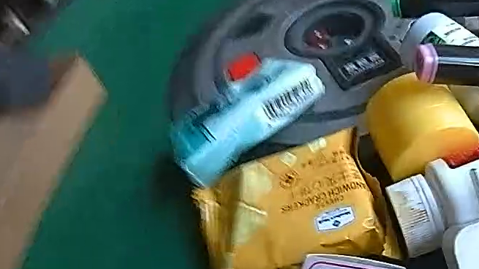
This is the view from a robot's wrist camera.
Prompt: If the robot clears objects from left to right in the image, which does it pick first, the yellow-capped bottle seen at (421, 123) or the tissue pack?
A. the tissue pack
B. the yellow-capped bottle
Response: A. the tissue pack

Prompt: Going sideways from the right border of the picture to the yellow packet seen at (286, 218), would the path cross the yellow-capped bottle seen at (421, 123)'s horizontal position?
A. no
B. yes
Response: B. yes

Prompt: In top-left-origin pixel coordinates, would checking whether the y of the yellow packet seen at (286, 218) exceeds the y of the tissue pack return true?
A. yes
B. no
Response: A. yes

